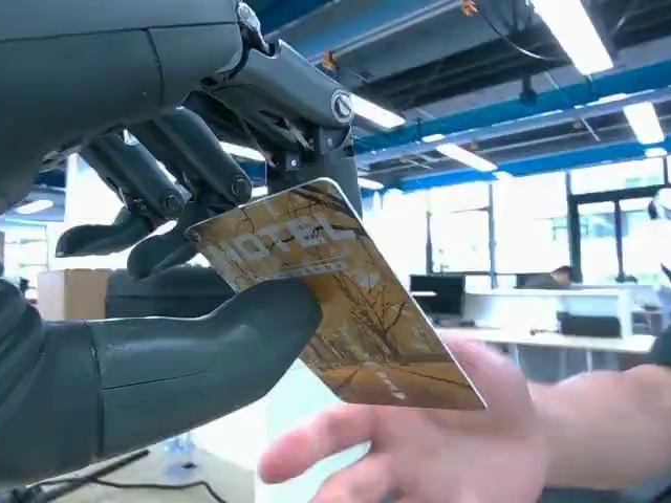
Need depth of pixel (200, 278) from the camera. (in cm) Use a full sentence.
The camera is separated from pixel (200, 278) by 61.9 cm.
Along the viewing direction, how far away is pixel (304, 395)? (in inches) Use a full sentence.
Relative to the camera, pixel (304, 395) sits at a depth of 21.9 in.
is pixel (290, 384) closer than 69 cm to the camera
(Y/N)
Y.
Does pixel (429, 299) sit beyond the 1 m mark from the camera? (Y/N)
Y.
